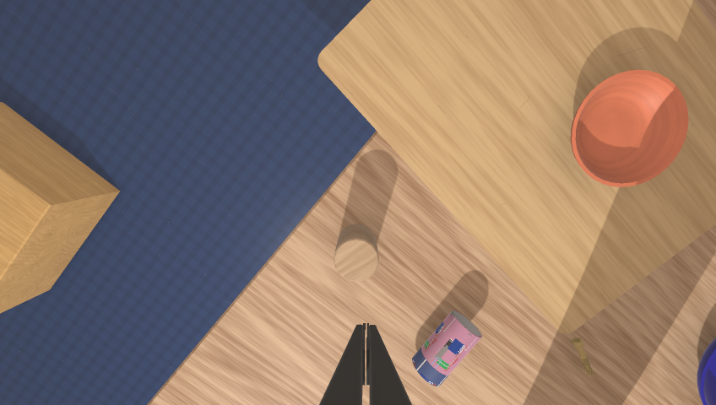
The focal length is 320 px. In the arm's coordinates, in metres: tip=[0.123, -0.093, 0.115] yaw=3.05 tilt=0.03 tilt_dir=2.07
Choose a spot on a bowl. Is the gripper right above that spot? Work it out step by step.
Bowl: at (629, 128)
Spot straight below the gripper: (364, 265)
Offset right in the picture ~ 0.225 m
Offset up in the picture ~ 0.106 m
Picture right, in the arm's axes = (cos(yaw), sin(yaw)) = (cos(3.05), sin(3.05)) = (-0.996, 0.091)
Picture up, in the arm's axes = (-sin(yaw), cos(yaw)) = (-0.091, -0.996)
Move = offset right * picture right + offset up * picture up = 0.225 * (-0.996, 0.091) + 0.106 * (-0.091, -0.996) = (-0.234, -0.085) m
New position = tip + move = (0.123, -0.093) + (-0.234, -0.085) = (-0.111, -0.178) m
Length of the move = sqrt((-0.234)**2 + (-0.085)**2) = 0.249 m
Lined up (within 0.02 m)? 0.249 >= 0.02, so no
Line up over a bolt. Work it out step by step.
Bolt: at (583, 355)
Spot straight below the gripper: (364, 265)
Offset right in the picture ~ 0.211 m
Offset up in the picture ~ -0.107 m
Picture right, in the arm's axes = (cos(yaw), sin(yaw)) = (cos(3.05), sin(3.05)) = (-0.996, 0.091)
Picture up, in the arm's axes = (-sin(yaw), cos(yaw)) = (-0.091, -0.996)
Move = offset right * picture right + offset up * picture up = 0.211 * (-0.996, 0.091) + (-0.107) * (-0.091, -0.996) = (-0.200, 0.126) m
New position = tip + move = (0.123, -0.093) + (-0.200, 0.126) = (-0.077, 0.033) m
Length of the move = sqrt((-0.200)**2 + 0.126**2) = 0.236 m
Lined up before the move (within 0.02 m)? 0.236 >= 0.02, so no
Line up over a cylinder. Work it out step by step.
Cylinder: at (356, 253)
Spot straight below the gripper: (364, 265)
Offset right in the picture ~ -0.006 m
Offset up in the picture ~ 0.010 m
Picture right, in the arm's axes = (cos(yaw), sin(yaw)) = (cos(3.05), sin(3.05)) = (-0.996, 0.091)
Picture up, in the arm's axes = (-sin(yaw), cos(yaw)) = (-0.091, -0.996)
Move = offset right * picture right + offset up * picture up = -0.006 * (-0.996, 0.091) + 0.010 * (-0.091, -0.996) = (0.005, -0.011) m
New position = tip + move = (0.123, -0.093) + (0.005, -0.011) = (0.128, -0.104) m
Length of the move = sqrt(0.005**2 + (-0.011)**2) = 0.012 m
Lined up before the move (within 0.02 m)? 0.012 < 0.02, so yes
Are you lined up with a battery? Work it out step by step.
Battery: at (446, 348)
Spot straight below the gripper: (364, 265)
Offset right in the picture ~ 0.073 m
Offset up in the picture ~ -0.084 m
Picture right, in the arm's axes = (cos(yaw), sin(yaw)) = (cos(3.05), sin(3.05)) = (-0.996, 0.091)
Picture up, in the arm's axes = (-sin(yaw), cos(yaw)) = (-0.091, -0.996)
Move = offset right * picture right + offset up * picture up = 0.073 * (-0.996, 0.091) + (-0.084) * (-0.091, -0.996) = (-0.065, 0.090) m
New position = tip + move = (0.123, -0.093) + (-0.065, 0.090) = (0.058, -0.003) m
Length of the move = sqrt((-0.065)**2 + 0.090**2) = 0.111 m
Lined up (within 0.02 m)? 0.111 >= 0.02, so no
